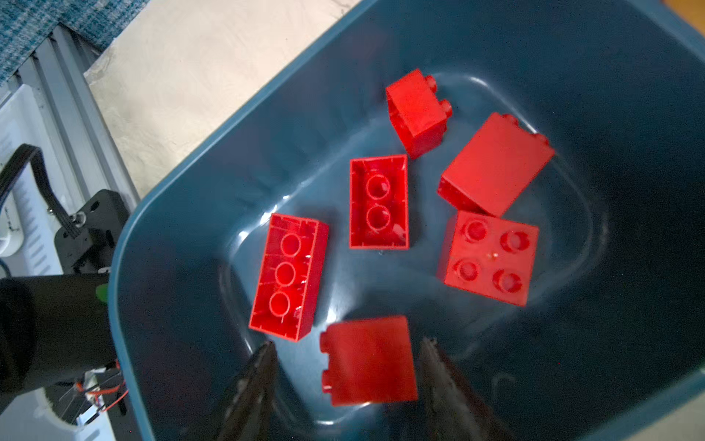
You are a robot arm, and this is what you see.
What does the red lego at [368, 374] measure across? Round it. 4 cm
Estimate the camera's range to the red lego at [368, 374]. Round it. 11 cm
